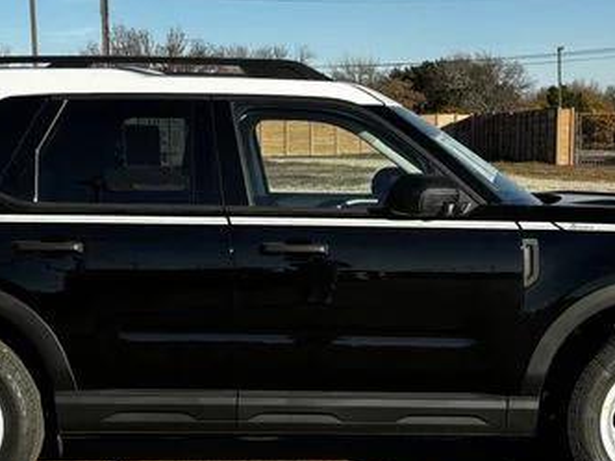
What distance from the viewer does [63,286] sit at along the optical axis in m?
4.42

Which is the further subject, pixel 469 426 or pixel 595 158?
pixel 595 158

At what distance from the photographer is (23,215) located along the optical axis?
176 inches

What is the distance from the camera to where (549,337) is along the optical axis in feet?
14.6

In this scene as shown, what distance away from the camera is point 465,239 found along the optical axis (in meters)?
4.45

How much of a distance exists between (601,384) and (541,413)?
0.35 meters

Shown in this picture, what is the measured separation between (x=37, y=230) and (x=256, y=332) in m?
1.04

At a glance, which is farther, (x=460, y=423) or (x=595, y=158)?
(x=595, y=158)

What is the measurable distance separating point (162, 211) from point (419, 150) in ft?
3.84

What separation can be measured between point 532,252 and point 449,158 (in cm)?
56

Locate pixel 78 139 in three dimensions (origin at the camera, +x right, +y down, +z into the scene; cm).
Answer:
(-102, -40, 460)

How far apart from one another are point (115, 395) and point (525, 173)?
32463 mm

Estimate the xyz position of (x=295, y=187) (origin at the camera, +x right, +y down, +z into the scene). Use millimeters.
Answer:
(-59, -205, 4999)

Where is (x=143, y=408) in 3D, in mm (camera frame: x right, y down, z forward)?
(-711, 771, 4493)

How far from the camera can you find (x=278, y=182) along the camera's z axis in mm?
4961

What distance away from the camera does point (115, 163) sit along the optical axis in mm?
4584

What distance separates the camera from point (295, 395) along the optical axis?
14.7 feet

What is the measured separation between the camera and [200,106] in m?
4.65

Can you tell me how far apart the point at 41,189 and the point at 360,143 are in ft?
4.77

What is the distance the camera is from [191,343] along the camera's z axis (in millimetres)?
4457
